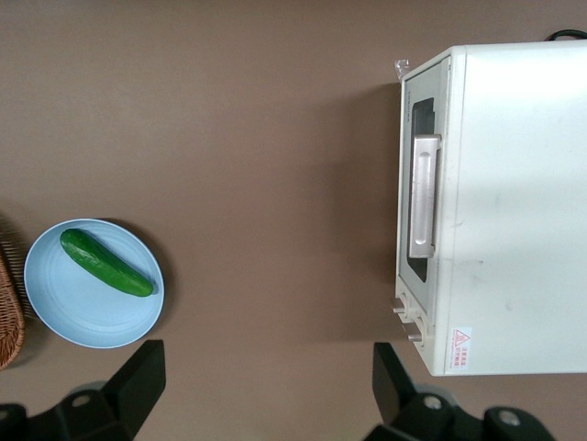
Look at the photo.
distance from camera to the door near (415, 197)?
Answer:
0.380 metres
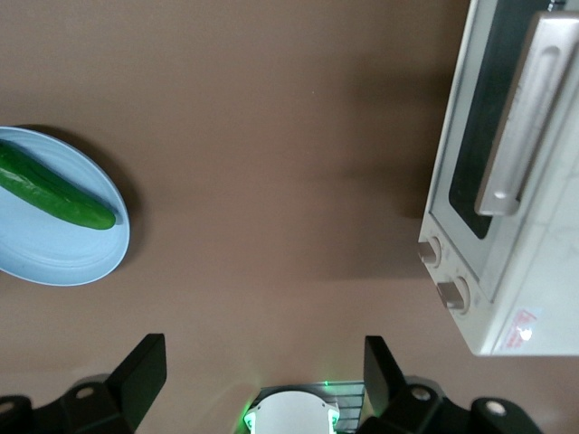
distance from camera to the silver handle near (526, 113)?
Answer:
0.224 metres
